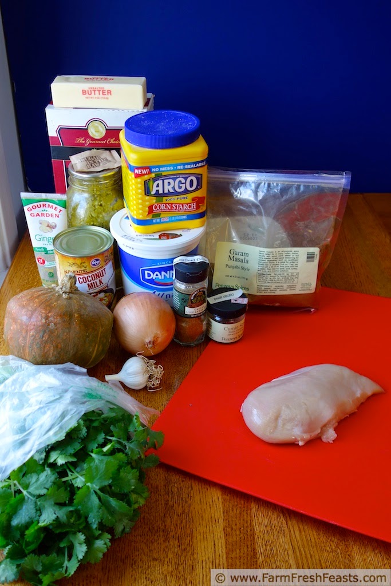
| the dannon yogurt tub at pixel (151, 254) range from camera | 0.995 m |
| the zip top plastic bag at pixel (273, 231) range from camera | 1.071 m |
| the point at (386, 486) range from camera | 0.856 m |
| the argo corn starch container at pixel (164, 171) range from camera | 0.957 m |
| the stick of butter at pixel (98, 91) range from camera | 1.033 m |
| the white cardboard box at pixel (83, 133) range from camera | 1.053 m |
